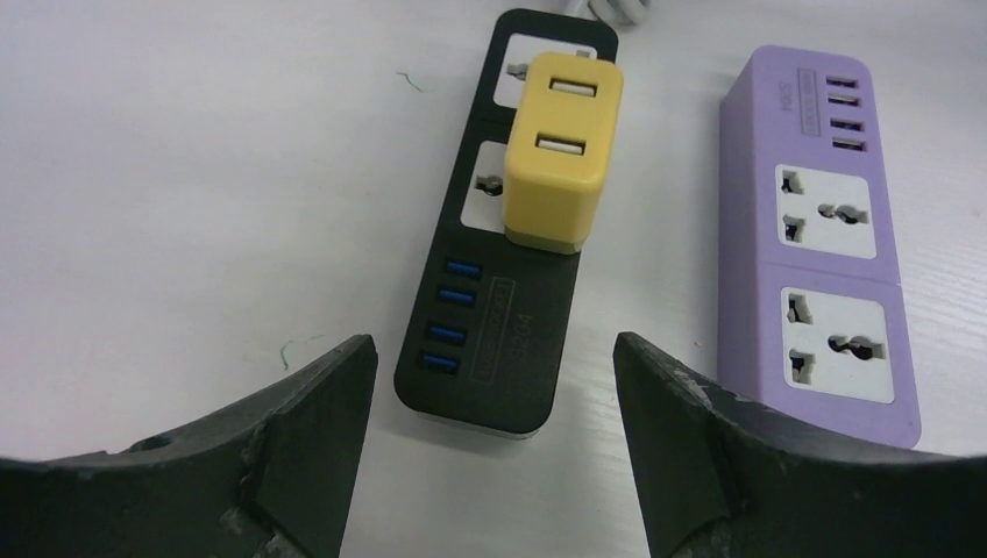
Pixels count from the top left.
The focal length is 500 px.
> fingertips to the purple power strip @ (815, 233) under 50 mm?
nope
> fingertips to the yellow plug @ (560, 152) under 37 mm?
nope
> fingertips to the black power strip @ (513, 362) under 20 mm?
yep
